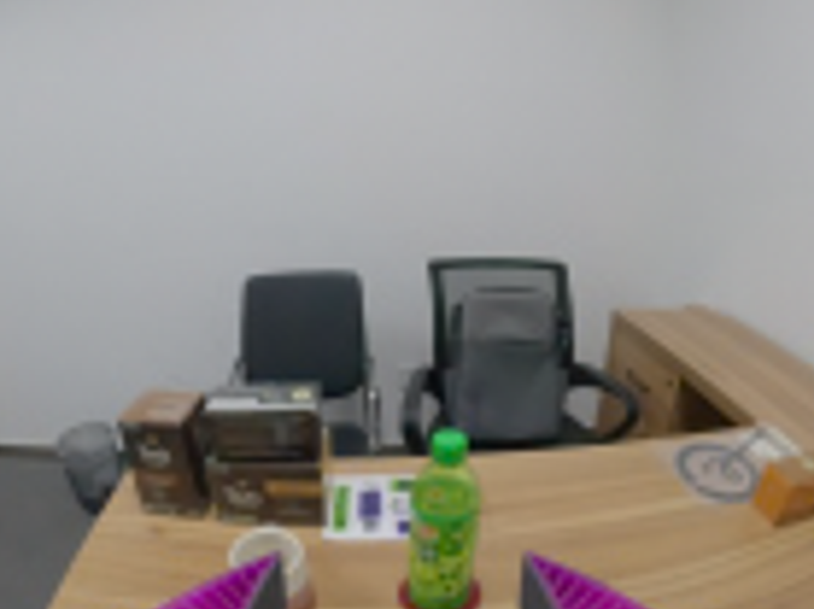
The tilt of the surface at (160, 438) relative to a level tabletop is 87°.
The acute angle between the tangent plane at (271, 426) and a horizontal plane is 89°.
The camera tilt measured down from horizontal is 16°.
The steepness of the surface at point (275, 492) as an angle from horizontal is 89°.
